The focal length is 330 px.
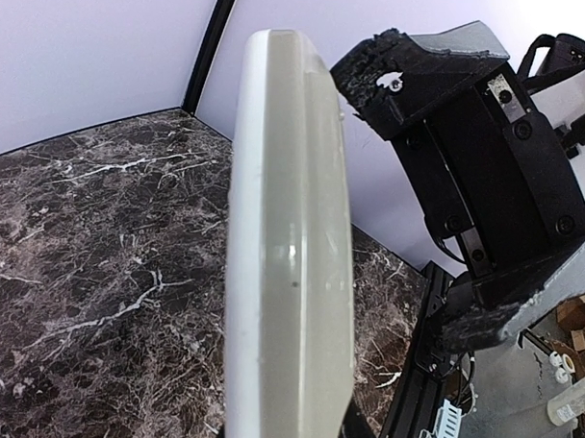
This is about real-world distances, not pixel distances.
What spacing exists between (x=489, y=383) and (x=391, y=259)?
1.030 feet

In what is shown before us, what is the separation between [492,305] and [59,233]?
0.46 metres

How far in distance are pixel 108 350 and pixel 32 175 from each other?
0.32 m

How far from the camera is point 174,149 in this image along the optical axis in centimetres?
61.9

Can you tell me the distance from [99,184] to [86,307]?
226 millimetres

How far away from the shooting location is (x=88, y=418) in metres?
0.23

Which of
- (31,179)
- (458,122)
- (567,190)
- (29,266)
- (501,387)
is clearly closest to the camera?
(567,190)

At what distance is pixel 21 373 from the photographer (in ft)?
0.73

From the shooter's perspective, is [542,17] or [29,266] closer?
[29,266]

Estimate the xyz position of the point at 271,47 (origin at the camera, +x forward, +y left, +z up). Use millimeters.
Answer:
(64, 4, 37)

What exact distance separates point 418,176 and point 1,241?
1.510 feet

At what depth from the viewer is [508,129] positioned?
10.7 centimetres

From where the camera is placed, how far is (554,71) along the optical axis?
13.7 cm

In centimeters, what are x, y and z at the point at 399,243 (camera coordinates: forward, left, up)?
(72.5, -24.4, -5.6)

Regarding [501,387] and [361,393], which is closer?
[361,393]

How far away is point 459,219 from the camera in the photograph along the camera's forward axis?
130mm

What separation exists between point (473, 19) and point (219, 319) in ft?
2.20

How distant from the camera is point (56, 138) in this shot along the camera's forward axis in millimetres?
489

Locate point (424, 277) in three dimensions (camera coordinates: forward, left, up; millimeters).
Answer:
(641, -275, -120)

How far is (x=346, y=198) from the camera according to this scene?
0.222 feet

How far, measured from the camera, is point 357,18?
58.4 centimetres

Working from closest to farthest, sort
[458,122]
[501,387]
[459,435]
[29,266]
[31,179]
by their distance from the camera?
[458,122], [29,266], [459,435], [31,179], [501,387]

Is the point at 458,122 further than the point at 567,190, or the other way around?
the point at 458,122
